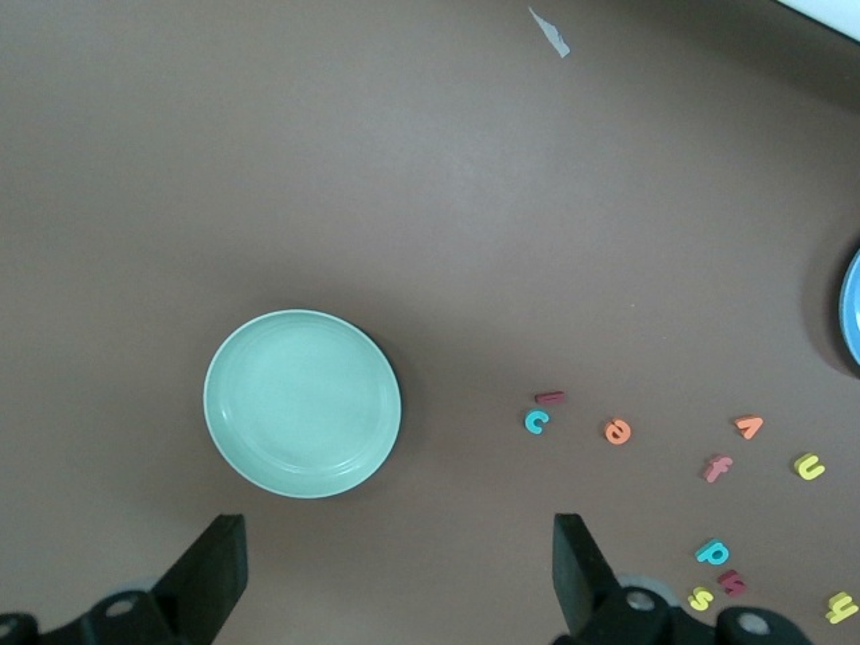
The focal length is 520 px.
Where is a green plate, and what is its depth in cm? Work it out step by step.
Pixel: (300, 390)
Edge pixels: (204, 403), (399, 403)
Size in the image = 399 − 204 = 195 px
Actual size ≈ 19.6 cm
Distance from the camera = focal length × actual size ÷ size in the image = 520 × 19.6 ÷ 195 = 52.3 cm
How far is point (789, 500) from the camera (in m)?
0.558
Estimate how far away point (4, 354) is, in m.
0.539
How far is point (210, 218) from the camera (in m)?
0.511
